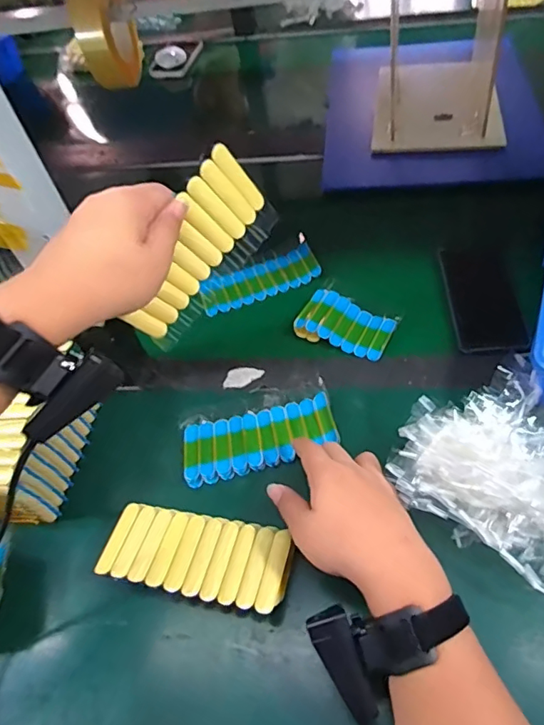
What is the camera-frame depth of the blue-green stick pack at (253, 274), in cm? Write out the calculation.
Edge pixels: (199, 302), (316, 259)
Real size across the view ≈ 15.7 cm
Size in the image = sqrt((316 - 199)^2 + (302 - 259)^2) = 125 px
Focal length ≈ 530 px
Depth = focal length * real size / size in the image = 530 * 15.7 / 125 = 66.6 cm
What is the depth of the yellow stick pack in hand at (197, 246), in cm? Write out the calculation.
Edge pixels: (243, 169), (128, 324)
Real size across the view ≈ 15.7 cm
Size in the image = sqrt((243 - 128)^2 + (324 - 169)^2) = 193 px
Depth = focal length * real size / size in the image = 530 * 15.7 / 193 = 43.1 cm
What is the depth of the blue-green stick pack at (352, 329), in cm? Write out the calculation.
Edge pixels: (302, 307), (387, 345)
Real size across the view ≈ 10.5 cm
Size in the image = sqrt((387 - 302)^2 + (345 - 307)^2) = 93 px
Depth = focal length * real size / size in the image = 530 * 10.5 / 93 = 59.8 cm
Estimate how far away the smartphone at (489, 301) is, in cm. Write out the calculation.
Edge pixels: (472, 247), (495, 352)
Real size across the view ≈ 12.3 cm
Size in the image = sqrt((495 - 472)^2 + (352 - 247)^2) = 107 px
Depth = focal length * real size / size in the image = 530 * 12.3 / 107 = 60.9 cm
